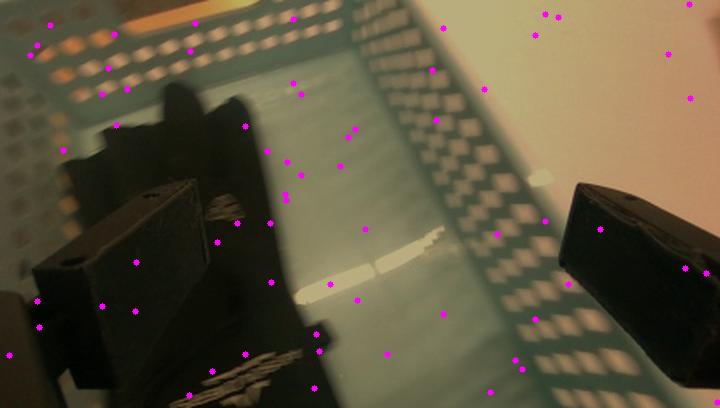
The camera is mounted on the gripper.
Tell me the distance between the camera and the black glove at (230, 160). I'd say 8 inches.
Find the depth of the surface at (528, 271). Roughly 6 inches from the viewpoint.
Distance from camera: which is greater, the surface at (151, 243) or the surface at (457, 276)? Looks like the surface at (457, 276).
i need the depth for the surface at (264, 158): Estimated at 8 inches.
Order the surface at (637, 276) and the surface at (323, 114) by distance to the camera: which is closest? The surface at (637, 276) is closer to the camera.
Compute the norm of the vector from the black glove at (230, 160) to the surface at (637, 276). I get 7 inches.
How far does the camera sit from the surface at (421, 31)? Close to 7 inches.
